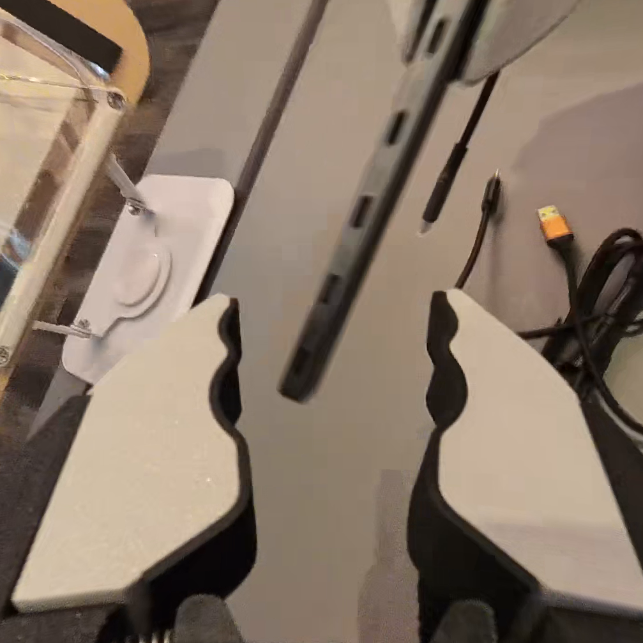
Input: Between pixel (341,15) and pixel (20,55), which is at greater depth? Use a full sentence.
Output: Of pixel (341,15) and pixel (20,55), the more remote from the camera is pixel (341,15).
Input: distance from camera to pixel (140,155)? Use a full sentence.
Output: Pixel (140,155) lies at roughly 2.022 m from the camera.
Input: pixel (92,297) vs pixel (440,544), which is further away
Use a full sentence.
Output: Out of pixel (92,297) and pixel (440,544), the one further from the camera is pixel (92,297).
